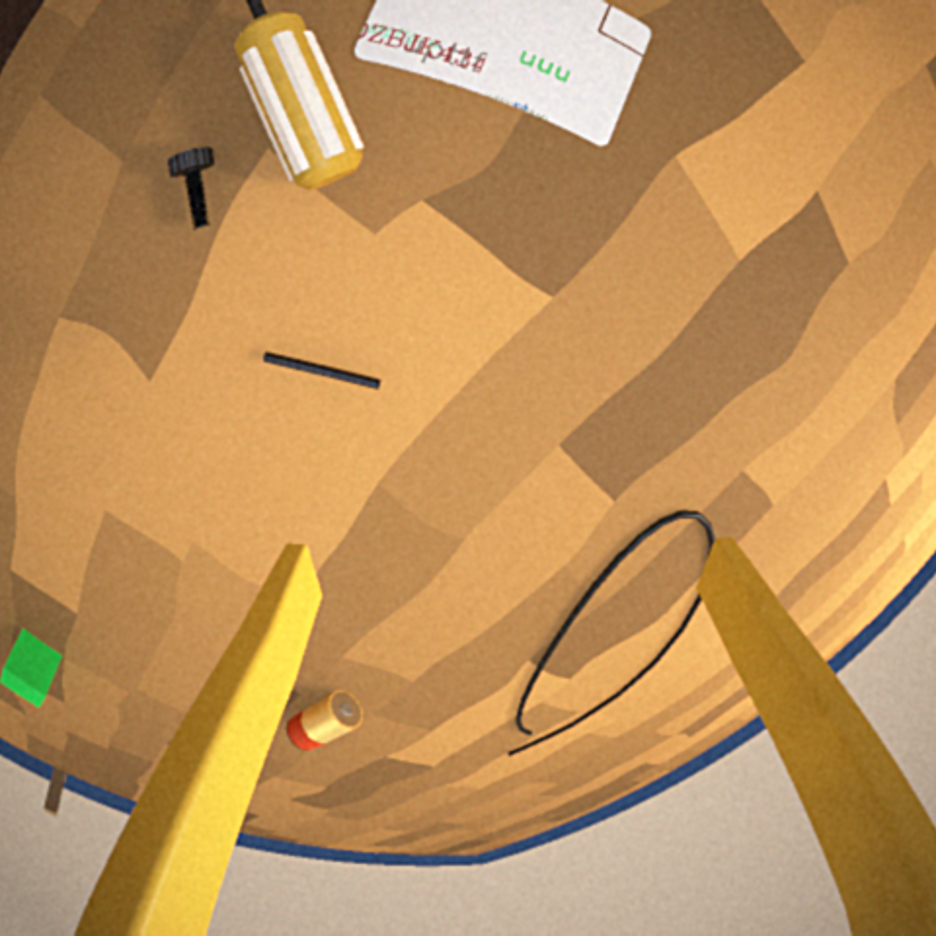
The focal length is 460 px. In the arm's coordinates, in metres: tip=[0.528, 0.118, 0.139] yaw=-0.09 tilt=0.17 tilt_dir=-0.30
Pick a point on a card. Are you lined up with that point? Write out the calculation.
Card: at (517, 53)
Where the gripper would land: (459, 409)
Gap right in the image ≈ 0.019 m
Gap up in the image ≈ 0.125 m
Image right, in the arm's axes = (cos(yaw), sin(yaw)) = (cos(-0.09), sin(-0.09)) = (0.996, -0.090)
Image up, in the arm's axes = (-sin(yaw), cos(yaw)) = (0.090, 0.996)
Move = gap right × image right + gap up × image up = 0.019 × (0.996, -0.090) + 0.125 × (0.090, 0.996) = (0.030, 0.123) m
New position = tip + move = (0.528, 0.118) + (0.030, 0.123) = (0.558, 0.241) m
Length of the move = √(0.030² + 0.123²) = 0.127 m
Lined up (within 0.02 m)? 0.127 ≥ 0.02, so no
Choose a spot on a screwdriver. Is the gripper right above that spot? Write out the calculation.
Screwdriver: at (297, 98)
Where the gripper would land: (459, 409)
Gap right in the image ≈ -0.045 m
Gap up in the image ≈ 0.105 m
Image right, in the arm's axes = (cos(yaw), sin(yaw)) = (cos(-0.09), sin(-0.09)) = (0.996, -0.090)
Image up, in the arm's axes = (-sin(yaw), cos(yaw)) = (0.090, 0.996)
Move = gap right × image right + gap up × image up = -0.045 × (0.996, -0.090) + 0.105 × (0.090, 0.996) = (-0.035, 0.109) m
New position = tip + move = (0.528, 0.118) + (-0.035, 0.109) = (0.493, 0.227) m
Length of the move = √((-0.035)² + 0.109²) = 0.114 m
Lined up (within 0.02 m)? 0.114 ≥ 0.02, so no
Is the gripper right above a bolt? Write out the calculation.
Bolt: at (192, 172)
Where the gripper would land: (459, 409)
Gap right in the image ≈ -0.081 m
Gap up in the image ≈ 0.091 m
Image right, in the arm's axes = (cos(yaw), sin(yaw)) = (cos(-0.09), sin(-0.09)) = (0.996, -0.090)
Image up, in the arm's axes = (-sin(yaw), cos(yaw)) = (0.090, 0.996)
Move = gap right × image right + gap up × image up = -0.081 × (0.996, -0.090) + 0.091 × (0.090, 0.996) = (-0.072, 0.098) m
New position = tip + move = (0.528, 0.118) + (-0.072, 0.098) = (0.456, 0.216) m
Length of the move = √((-0.072)² + 0.098²) = 0.122 m
Lined up (within 0.02 m)? 0.122 ≥ 0.02, so no
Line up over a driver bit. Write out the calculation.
Driver bit: at (320, 369)
Where the gripper would land: (459, 409)
Gap right in the image ≈ -0.047 m
Gap up in the image ≈ 0.021 m
Image right, in the arm's axes = (cos(yaw), sin(yaw)) = (cos(-0.09), sin(-0.09)) = (0.996, -0.090)
Image up, in the arm's axes = (-sin(yaw), cos(yaw)) = (0.090, 0.996)
Move = gap right × image right + gap up × image up = -0.047 × (0.996, -0.090) + 0.021 × (0.090, 0.996) = (-0.045, 0.025) m
New position = tip + move = (0.528, 0.118) + (-0.045, 0.025) = (0.483, 0.143) m
Length of the move = √((-0.045)² + 0.025²) = 0.051 m
Already lined up (within 0.02 m)? 0.051 ≥ 0.02, so no
